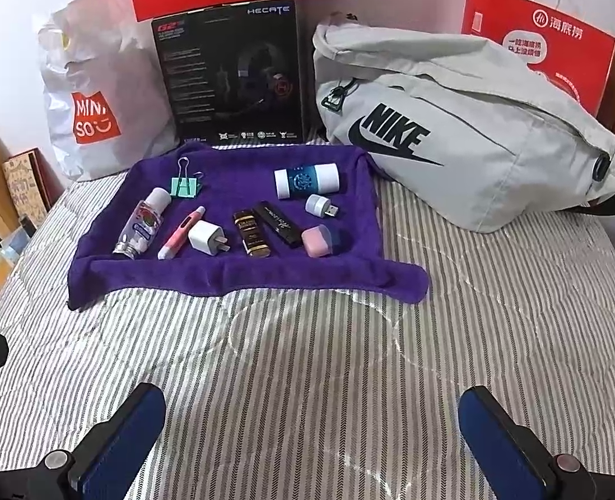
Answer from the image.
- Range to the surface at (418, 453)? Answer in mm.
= 219
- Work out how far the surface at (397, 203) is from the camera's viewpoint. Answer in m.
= 0.418
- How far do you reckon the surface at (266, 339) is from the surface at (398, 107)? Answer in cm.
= 29.9
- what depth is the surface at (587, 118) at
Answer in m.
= 0.254
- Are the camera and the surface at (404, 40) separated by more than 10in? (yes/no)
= Yes.
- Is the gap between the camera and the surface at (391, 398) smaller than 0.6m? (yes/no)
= Yes.
